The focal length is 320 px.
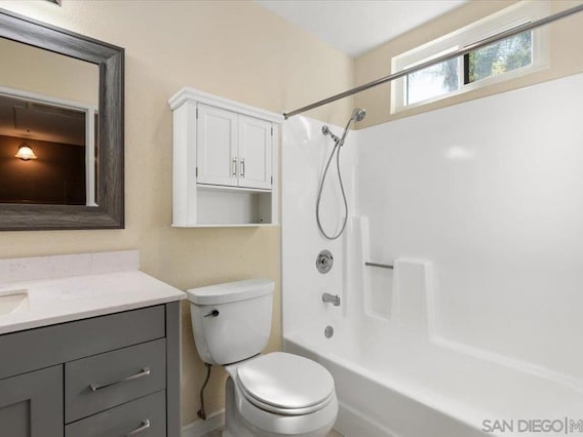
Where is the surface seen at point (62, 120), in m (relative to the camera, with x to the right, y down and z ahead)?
(-0.97, -0.41, 1.30)

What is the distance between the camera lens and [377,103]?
2577 mm

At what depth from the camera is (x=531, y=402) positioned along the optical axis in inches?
65.8

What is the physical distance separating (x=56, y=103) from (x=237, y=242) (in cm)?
109

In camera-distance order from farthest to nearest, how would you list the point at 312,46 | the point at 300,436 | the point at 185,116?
the point at 312,46
the point at 185,116
the point at 300,436

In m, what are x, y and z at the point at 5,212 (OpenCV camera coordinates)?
(-1.09, -0.02, 1.17)

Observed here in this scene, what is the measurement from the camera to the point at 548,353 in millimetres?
1716

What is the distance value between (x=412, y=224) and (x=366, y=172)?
541 millimetres

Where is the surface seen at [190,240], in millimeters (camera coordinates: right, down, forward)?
(-545, 118, 1691)

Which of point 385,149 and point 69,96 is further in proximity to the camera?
point 385,149

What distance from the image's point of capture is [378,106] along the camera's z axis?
2.57 meters

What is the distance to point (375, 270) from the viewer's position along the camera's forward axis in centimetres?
246

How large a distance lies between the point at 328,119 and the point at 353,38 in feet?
2.02

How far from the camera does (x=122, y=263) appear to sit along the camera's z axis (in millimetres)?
1439

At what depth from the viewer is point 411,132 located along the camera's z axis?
228 cm

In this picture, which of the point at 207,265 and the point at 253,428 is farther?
the point at 207,265

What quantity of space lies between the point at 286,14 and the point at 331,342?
225cm

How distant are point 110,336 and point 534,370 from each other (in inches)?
78.7

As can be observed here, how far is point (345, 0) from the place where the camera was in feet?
6.56

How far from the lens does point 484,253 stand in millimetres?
1945

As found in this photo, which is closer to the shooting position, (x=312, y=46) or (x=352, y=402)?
(x=352, y=402)

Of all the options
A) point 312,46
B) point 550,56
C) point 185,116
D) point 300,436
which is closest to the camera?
point 300,436

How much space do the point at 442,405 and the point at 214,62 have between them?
2.04 m
